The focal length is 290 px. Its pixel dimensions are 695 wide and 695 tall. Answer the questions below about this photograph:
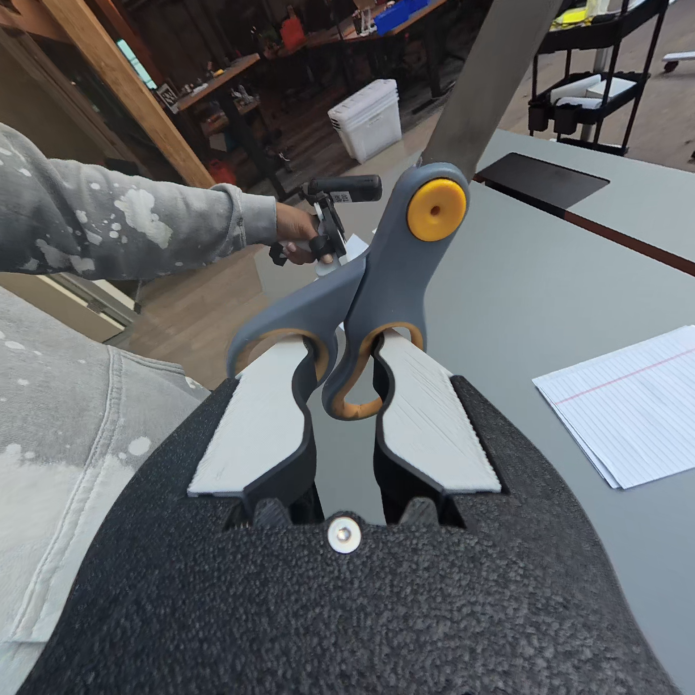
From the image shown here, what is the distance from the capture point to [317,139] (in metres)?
3.817

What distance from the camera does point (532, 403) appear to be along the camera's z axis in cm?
37.1

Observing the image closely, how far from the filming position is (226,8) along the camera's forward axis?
4071mm

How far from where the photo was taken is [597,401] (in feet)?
1.131

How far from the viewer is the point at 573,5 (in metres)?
2.574

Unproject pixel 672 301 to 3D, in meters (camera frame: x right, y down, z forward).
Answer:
(0.416, -0.059, 0.374)

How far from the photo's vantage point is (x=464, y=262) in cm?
55.4

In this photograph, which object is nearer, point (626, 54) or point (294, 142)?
point (626, 54)

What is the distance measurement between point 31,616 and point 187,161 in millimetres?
2841

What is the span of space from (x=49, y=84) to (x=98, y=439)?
6.303m

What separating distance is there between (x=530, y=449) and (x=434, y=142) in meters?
0.084

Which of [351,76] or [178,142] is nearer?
[178,142]

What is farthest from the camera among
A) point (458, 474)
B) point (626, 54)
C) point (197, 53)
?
point (197, 53)

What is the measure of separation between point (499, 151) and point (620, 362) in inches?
24.22

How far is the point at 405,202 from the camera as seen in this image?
0.084 meters

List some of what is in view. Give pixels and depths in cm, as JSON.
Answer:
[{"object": "steel blade", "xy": [492, 75], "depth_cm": 6.7}, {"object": "grey bleach-spotted sleeve", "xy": [124, 229], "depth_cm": 36.5}, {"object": "table", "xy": [545, 300], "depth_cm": 44.4}]

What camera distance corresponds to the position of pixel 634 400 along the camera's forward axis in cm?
33.1

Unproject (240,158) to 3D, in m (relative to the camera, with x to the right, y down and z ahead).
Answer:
(-1.727, -3.058, 4.723)
